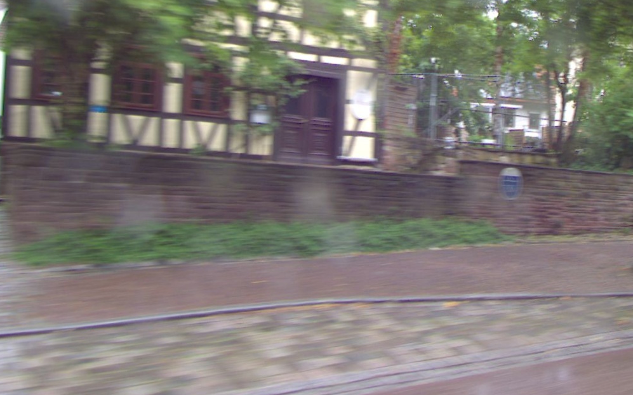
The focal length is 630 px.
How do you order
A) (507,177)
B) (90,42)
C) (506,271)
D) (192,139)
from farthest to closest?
(192,139) > (507,177) > (90,42) > (506,271)

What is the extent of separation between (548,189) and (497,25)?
5.55 m

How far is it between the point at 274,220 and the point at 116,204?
7.93ft

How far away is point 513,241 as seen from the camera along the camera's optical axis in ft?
34.6

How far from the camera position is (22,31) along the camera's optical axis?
11.3 meters

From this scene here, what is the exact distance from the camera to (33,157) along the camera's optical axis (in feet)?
30.3

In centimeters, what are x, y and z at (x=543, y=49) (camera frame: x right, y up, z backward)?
(413, 259, -1088)

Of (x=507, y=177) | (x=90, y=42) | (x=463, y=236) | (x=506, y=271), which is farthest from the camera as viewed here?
(x=507, y=177)

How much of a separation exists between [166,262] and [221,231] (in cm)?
146

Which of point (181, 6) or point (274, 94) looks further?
point (274, 94)

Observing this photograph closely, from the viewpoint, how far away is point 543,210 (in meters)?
13.0

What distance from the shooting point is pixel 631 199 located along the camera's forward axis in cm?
1404

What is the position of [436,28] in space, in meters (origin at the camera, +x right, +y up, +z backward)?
(1.80, 2.44, -9.13)

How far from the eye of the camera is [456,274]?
8.24 meters

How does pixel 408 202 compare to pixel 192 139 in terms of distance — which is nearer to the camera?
pixel 408 202

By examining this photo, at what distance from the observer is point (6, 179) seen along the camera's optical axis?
10878 millimetres

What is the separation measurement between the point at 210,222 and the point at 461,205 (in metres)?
4.96

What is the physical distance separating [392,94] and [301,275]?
17948 millimetres

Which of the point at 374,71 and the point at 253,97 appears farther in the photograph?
the point at 374,71

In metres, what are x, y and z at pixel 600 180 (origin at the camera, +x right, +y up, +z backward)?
(6.48, 0.36, -13.65)

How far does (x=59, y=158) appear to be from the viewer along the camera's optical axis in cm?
937

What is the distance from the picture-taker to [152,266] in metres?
8.21

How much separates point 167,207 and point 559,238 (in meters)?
6.86
